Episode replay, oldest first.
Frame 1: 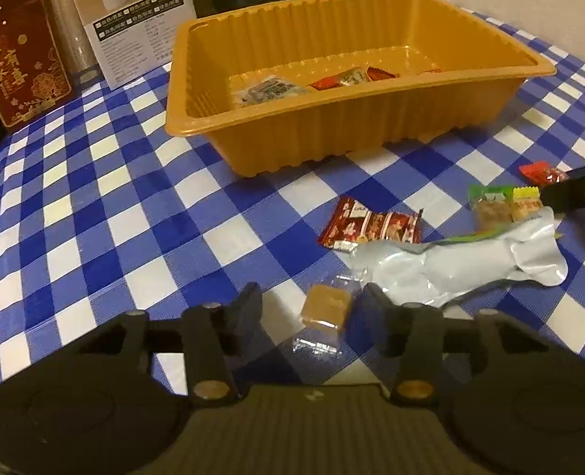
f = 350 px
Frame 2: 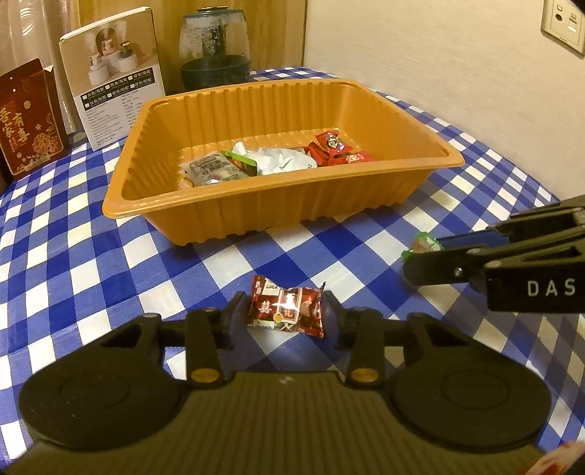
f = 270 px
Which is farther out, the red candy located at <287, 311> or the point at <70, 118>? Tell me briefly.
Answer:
The point at <70, 118> sits farther back.
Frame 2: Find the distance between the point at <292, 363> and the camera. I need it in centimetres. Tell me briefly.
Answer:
That's 14.5 centimetres.
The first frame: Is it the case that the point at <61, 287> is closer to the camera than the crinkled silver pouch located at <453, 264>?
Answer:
nope
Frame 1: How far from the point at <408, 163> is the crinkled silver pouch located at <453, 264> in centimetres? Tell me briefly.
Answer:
Around 10.0 centimetres, point to point.
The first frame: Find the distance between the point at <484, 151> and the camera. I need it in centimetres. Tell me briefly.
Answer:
22.5 centimetres.
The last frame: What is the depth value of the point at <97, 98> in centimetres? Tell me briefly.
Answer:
Depth: 27.7 centimetres.
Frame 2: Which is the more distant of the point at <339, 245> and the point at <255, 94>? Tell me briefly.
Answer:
The more distant is the point at <255, 94>.
